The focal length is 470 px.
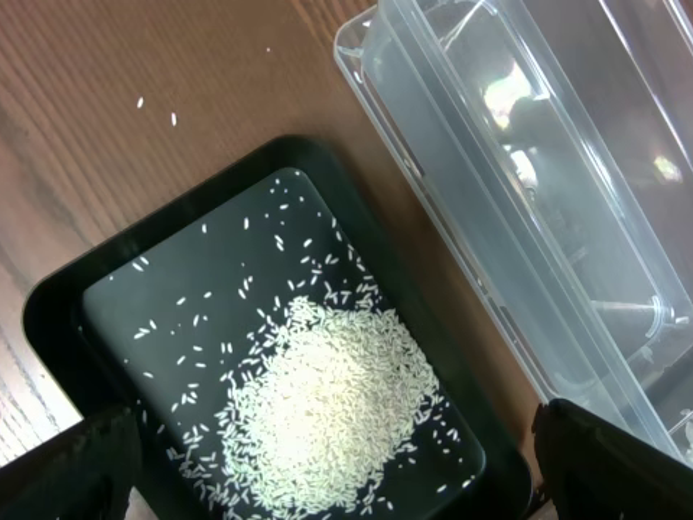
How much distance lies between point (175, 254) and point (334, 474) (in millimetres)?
171

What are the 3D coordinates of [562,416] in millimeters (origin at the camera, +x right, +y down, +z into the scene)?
(38, 28, 83)

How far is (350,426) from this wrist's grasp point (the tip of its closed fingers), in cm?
21.9

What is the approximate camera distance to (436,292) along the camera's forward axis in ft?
1.047

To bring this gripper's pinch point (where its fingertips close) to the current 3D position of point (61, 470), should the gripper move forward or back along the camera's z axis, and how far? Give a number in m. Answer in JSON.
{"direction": "back", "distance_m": 0.025}

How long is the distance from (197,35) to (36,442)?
26.2cm

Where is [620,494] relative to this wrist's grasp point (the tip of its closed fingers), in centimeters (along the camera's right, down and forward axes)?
(4.1, -0.2, -3.0)

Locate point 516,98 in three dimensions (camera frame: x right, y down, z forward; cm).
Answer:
(12.0, -11.4, 33.5)

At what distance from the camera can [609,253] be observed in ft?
1.140

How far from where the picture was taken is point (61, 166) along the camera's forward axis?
27.0 centimetres

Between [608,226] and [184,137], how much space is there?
0.994ft

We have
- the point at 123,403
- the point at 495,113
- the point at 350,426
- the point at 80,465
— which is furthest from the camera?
the point at 495,113

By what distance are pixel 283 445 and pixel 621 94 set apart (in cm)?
30.2

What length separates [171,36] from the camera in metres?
0.286

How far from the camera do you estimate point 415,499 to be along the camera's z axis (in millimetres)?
311

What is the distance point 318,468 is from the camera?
0.297 m

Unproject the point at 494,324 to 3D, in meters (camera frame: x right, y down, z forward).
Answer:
(0.102, 0.044, 0.327)

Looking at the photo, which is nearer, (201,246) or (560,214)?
(201,246)

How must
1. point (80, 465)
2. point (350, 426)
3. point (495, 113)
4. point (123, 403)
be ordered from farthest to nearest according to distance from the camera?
point (495, 113) → point (350, 426) → point (123, 403) → point (80, 465)

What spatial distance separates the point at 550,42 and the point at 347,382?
0.889 feet

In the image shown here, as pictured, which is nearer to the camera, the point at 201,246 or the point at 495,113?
the point at 201,246

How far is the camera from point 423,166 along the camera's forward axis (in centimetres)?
31.0

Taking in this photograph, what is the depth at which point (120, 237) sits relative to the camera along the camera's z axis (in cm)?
25.8

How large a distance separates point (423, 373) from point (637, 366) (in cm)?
16.6

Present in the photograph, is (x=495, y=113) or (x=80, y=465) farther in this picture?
(x=495, y=113)

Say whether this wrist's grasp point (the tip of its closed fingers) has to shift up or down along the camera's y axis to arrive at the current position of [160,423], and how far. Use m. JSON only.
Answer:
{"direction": "down", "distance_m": 0.065}

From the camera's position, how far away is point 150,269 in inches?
10.87
